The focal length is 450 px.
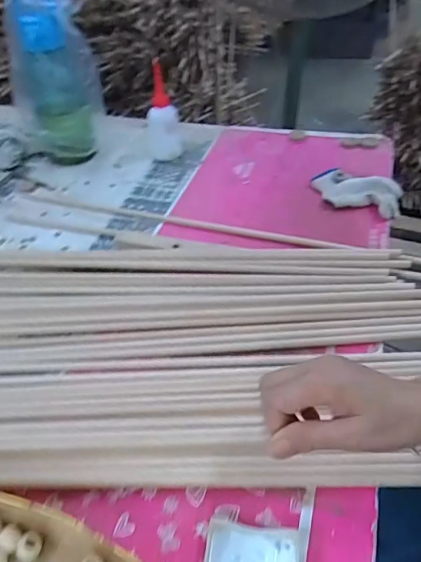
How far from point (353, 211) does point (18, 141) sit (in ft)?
2.19

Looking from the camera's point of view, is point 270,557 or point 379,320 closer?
point 270,557

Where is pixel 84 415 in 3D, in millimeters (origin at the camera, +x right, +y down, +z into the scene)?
(-132, 140, 458)

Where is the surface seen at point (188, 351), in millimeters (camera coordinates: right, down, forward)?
(-26, 84, 526)

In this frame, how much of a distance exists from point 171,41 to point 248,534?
1.27 meters

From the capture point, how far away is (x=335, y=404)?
33.0 centimetres

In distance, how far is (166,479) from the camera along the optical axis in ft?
1.35

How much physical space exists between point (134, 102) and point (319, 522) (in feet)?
4.54

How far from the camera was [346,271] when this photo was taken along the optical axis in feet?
1.95

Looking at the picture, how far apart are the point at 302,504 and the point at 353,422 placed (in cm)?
12.6

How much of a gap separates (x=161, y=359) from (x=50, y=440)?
0.483 ft

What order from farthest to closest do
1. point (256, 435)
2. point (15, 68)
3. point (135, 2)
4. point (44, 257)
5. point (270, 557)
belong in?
point (135, 2), point (15, 68), point (44, 257), point (256, 435), point (270, 557)

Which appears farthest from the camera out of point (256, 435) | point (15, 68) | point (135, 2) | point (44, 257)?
point (135, 2)

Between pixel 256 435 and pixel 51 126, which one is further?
pixel 51 126

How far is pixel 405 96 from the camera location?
4.791ft

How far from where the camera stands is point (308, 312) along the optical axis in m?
0.56

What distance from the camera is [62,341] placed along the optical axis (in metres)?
0.55

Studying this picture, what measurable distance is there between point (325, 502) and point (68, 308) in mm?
376

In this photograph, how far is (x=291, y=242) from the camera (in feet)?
2.22

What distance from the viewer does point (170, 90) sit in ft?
4.58

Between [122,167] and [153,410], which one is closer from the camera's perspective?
[153,410]

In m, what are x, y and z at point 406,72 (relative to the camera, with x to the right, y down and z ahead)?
(0.592, -0.630, 1.391)

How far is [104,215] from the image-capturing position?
2.492 feet
